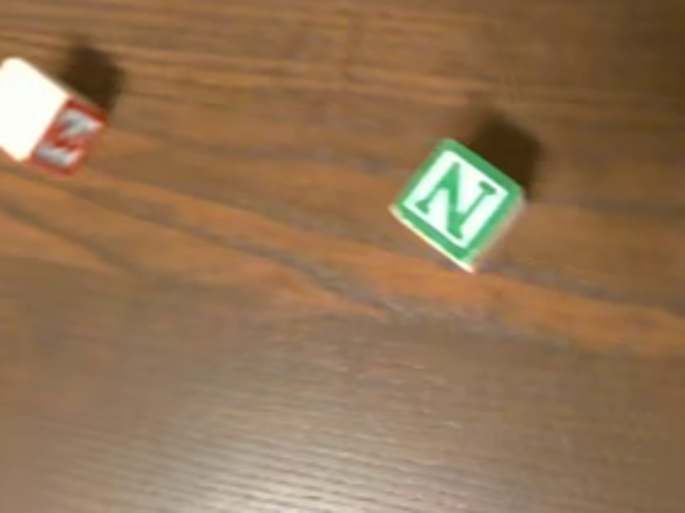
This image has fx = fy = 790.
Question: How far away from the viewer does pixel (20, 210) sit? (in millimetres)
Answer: 313 millimetres

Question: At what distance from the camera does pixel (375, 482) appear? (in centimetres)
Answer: 27 centimetres

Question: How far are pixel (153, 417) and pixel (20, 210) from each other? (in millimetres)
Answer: 101 millimetres

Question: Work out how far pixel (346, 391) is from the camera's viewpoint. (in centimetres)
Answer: 27 centimetres

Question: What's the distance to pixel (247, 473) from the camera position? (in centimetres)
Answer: 28 centimetres

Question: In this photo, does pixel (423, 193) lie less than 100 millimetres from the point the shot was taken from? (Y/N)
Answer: N

